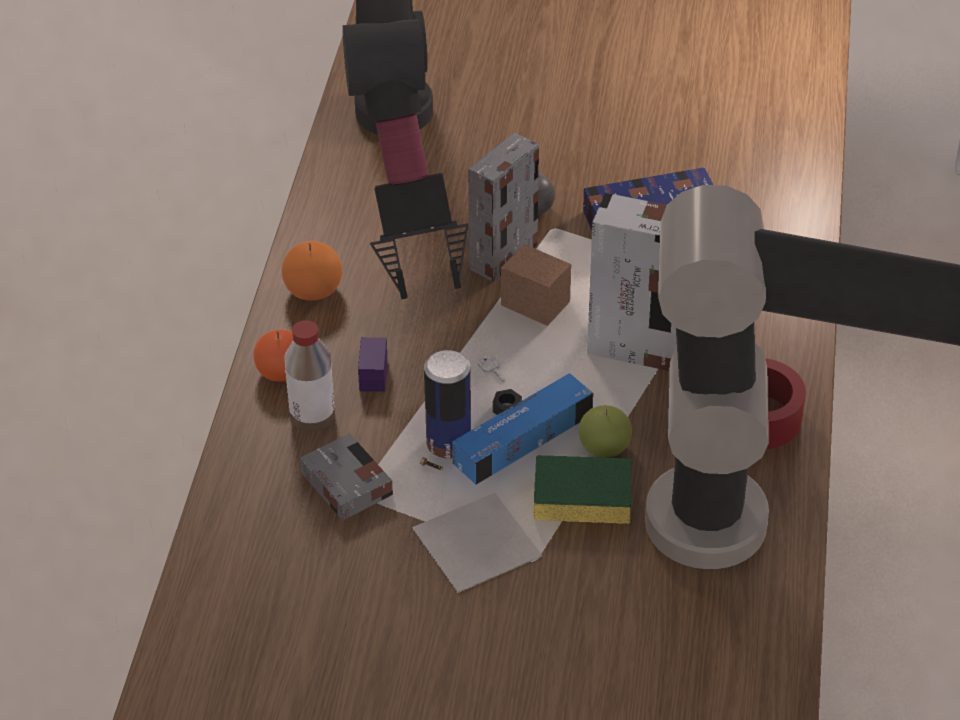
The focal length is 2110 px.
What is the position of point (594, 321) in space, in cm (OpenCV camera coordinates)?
(13.9, -4.7, 256.6)

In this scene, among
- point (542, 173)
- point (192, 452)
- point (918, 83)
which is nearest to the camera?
point (542, 173)

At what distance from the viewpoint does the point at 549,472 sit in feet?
7.937

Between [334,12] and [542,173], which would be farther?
[334,12]

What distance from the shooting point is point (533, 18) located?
3.117 meters

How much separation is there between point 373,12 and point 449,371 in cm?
44.5

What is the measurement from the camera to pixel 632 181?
2782 mm

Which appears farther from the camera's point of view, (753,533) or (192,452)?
(192,452)

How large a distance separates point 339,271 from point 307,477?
319 millimetres

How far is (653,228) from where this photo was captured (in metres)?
2.450

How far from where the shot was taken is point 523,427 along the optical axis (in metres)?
2.464

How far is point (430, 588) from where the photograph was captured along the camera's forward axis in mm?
2343

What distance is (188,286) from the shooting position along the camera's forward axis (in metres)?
4.029

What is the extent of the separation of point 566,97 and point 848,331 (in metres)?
1.149

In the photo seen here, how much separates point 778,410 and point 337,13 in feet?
8.001

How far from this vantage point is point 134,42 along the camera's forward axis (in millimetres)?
4594

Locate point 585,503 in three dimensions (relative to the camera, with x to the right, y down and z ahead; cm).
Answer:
(11.9, 16.2, 238.7)
